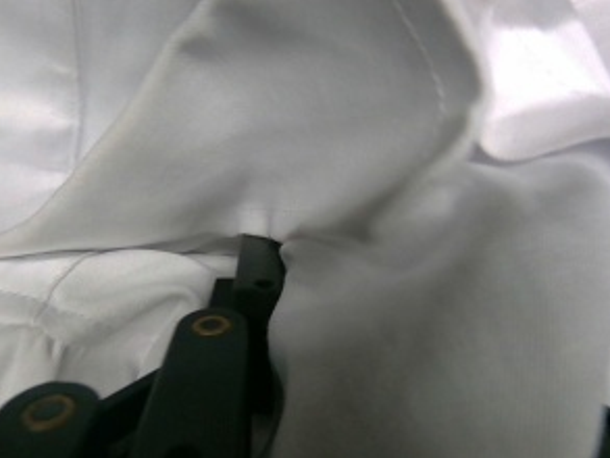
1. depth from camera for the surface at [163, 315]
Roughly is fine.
approx. 11 centimeters
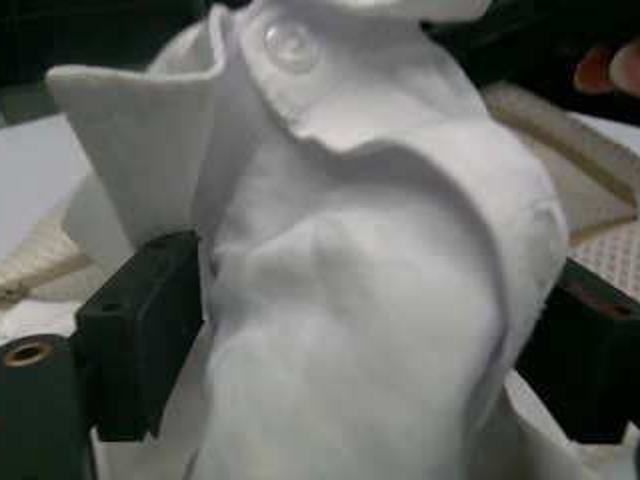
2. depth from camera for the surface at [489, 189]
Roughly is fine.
approx. 6 centimeters
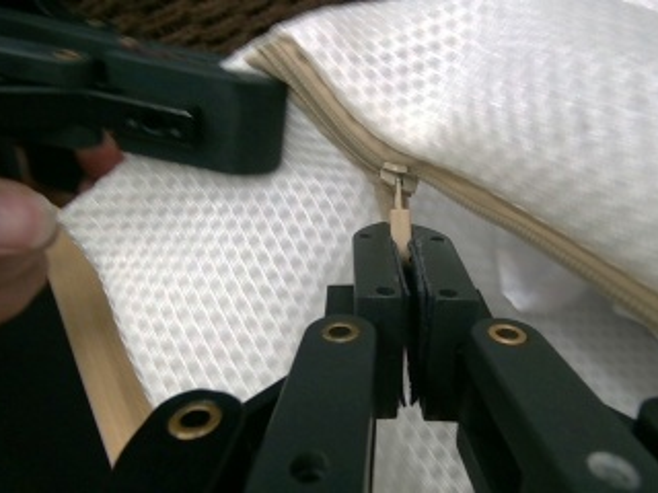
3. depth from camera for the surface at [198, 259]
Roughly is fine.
approx. 15 centimeters
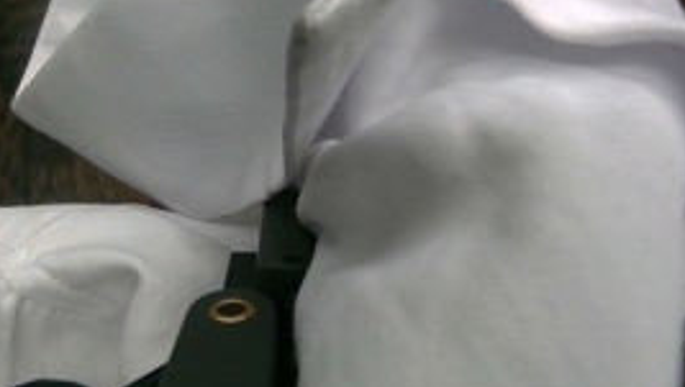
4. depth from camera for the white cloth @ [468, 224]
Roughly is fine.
approx. 7 centimeters
